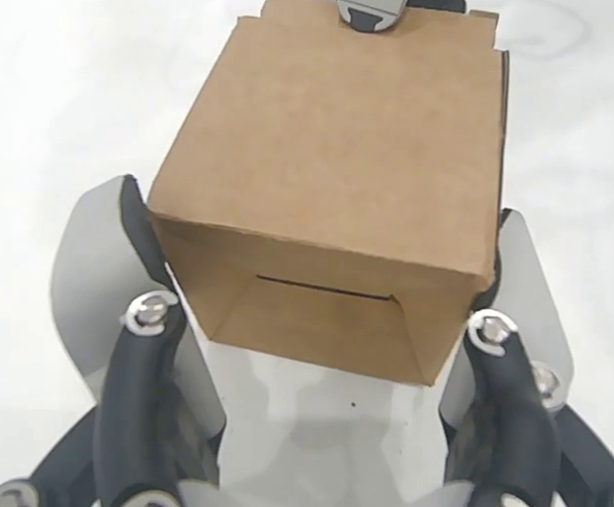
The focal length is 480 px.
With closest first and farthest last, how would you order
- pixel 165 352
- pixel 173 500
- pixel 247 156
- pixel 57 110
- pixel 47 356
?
pixel 173 500 → pixel 165 352 → pixel 247 156 → pixel 47 356 → pixel 57 110

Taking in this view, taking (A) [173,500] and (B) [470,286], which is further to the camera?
(B) [470,286]

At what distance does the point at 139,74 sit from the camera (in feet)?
0.803

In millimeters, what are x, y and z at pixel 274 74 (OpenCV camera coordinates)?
(-9, -50, 130)

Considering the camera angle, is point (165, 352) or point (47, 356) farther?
point (47, 356)

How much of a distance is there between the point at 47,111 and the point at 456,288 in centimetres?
22.1

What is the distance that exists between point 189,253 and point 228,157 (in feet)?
0.085

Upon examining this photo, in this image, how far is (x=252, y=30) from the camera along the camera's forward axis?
0.467 feet

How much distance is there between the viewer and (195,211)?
4.30 inches

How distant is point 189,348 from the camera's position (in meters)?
0.095

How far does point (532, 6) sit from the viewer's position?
0.276 m

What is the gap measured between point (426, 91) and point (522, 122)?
0.129 meters

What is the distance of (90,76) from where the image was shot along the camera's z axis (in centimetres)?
24.4

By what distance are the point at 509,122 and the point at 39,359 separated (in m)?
0.229

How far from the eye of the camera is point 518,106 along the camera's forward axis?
0.767ft

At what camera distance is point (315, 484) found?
0.152 m

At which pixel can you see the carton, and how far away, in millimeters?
(338, 160), 114 millimeters

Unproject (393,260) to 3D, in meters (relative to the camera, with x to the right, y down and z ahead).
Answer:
(0.018, 0.001, 0.100)
